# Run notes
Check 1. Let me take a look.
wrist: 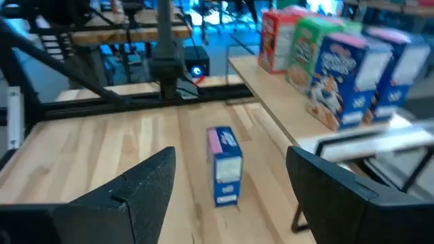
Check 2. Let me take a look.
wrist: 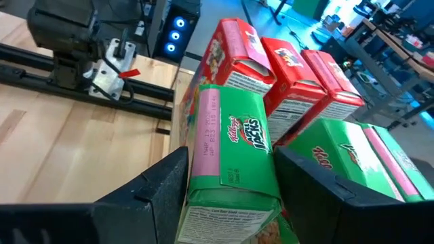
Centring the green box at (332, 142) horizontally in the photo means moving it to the left.
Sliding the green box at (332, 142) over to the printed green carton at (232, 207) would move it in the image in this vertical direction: down.
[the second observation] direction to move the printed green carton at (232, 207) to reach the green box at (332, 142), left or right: right
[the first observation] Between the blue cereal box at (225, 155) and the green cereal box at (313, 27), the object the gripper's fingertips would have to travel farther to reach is the green cereal box.
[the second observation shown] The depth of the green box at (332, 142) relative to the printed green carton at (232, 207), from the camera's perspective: farther.
